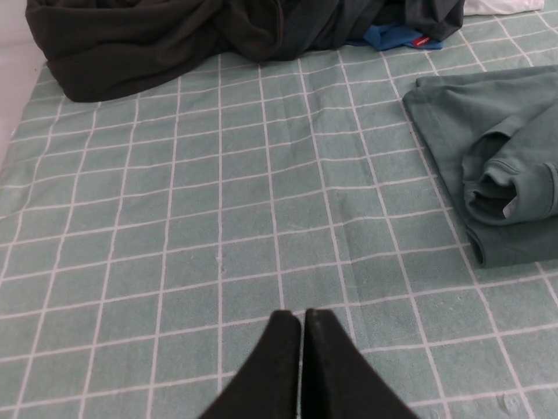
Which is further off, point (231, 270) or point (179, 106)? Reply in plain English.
It's point (179, 106).
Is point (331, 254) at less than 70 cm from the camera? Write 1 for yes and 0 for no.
1
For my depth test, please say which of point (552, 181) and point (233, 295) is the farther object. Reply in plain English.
I'd go with point (233, 295).
